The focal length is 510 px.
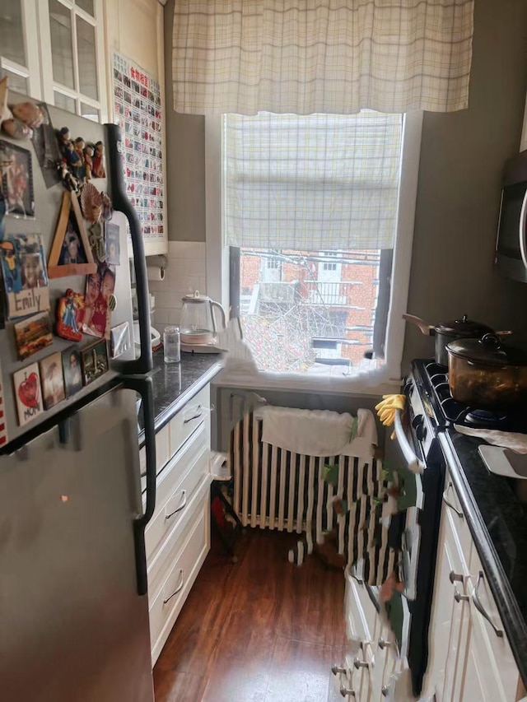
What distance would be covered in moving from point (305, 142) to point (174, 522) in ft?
5.37

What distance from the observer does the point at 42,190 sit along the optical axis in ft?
2.54

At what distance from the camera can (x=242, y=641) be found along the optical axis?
1929 mm

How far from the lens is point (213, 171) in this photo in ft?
7.54

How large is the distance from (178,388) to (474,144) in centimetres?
157

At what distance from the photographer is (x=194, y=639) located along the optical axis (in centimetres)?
192

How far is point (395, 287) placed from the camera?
2266 millimetres

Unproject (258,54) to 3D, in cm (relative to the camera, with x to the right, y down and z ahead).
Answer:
(-2, -122, 209)

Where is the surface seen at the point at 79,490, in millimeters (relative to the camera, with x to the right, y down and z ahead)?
(-338, 257, 930)

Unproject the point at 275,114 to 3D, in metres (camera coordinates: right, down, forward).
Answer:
(0.05, -1.02, 2.19)

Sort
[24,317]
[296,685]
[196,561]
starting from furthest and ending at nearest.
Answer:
[196,561]
[296,685]
[24,317]

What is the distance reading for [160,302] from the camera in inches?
98.3

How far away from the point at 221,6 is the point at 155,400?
5.40 feet

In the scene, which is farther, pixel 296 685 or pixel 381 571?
pixel 381 571

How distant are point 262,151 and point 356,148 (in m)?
0.41

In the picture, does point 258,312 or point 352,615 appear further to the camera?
point 258,312

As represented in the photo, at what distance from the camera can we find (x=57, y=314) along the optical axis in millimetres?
834

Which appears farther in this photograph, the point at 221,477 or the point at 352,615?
the point at 221,477

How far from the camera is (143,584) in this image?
1.25 meters

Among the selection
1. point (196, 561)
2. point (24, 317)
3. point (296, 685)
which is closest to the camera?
point (24, 317)

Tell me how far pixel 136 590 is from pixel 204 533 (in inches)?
40.3

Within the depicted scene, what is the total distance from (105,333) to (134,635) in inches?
30.5

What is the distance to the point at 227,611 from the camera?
6.77 feet
